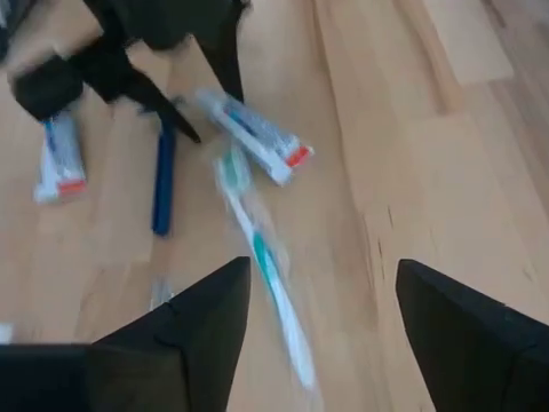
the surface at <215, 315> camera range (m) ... 0.075
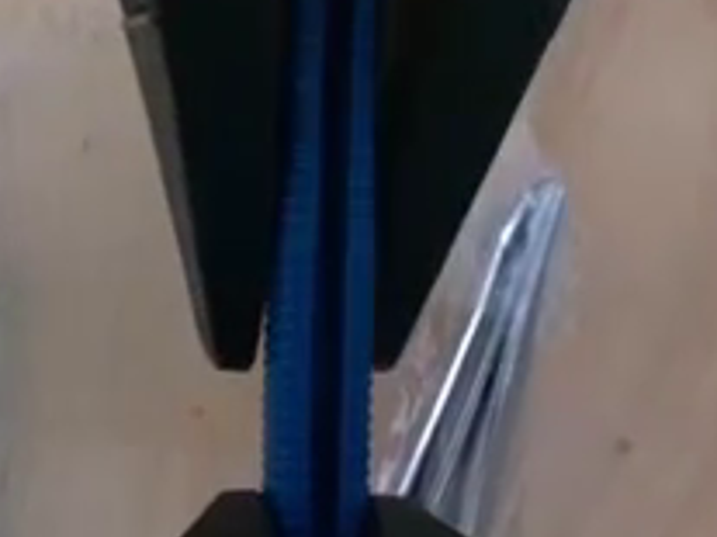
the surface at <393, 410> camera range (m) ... 0.170
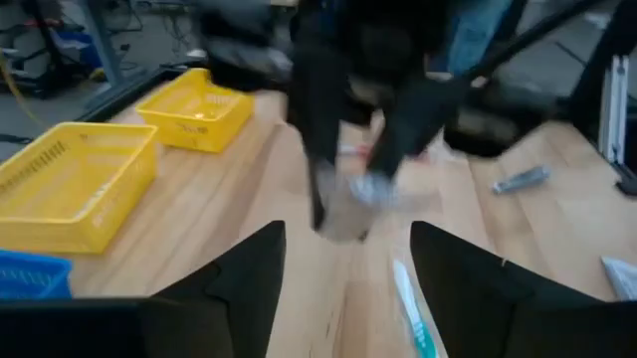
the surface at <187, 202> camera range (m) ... 0.347
